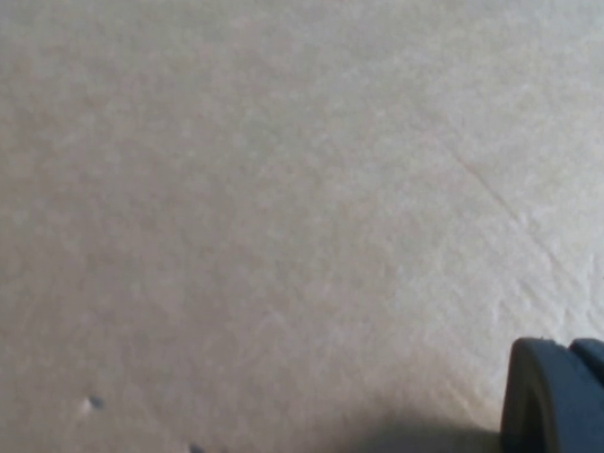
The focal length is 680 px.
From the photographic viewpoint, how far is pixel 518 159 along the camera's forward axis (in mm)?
157

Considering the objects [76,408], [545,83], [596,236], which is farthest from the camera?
[545,83]

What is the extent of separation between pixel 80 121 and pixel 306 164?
44 mm

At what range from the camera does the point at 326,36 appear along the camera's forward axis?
164 millimetres

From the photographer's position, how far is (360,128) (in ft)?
0.492

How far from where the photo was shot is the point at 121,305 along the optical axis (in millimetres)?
113

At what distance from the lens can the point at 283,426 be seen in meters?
0.108

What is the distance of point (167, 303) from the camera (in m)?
0.115

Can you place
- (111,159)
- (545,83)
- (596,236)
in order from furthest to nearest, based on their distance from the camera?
1. (545,83)
2. (596,236)
3. (111,159)

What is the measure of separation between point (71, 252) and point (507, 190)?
91 mm

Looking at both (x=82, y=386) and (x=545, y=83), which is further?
(x=545, y=83)

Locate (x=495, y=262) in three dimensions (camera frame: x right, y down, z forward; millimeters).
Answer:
(39, 7, 138)

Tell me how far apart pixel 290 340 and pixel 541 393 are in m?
0.041

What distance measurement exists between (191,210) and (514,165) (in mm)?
75

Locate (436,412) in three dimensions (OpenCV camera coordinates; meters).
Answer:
(0.023, 0.032, 0.116)

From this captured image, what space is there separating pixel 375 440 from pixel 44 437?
0.050 metres

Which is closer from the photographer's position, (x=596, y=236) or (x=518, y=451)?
(x=518, y=451)

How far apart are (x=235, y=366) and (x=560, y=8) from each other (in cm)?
14.6

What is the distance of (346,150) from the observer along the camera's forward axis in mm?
145

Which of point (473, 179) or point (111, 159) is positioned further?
point (473, 179)

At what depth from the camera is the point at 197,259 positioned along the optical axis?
0.397ft

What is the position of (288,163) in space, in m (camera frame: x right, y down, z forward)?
(-0.003, -0.013, 0.139)

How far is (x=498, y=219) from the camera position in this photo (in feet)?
0.476
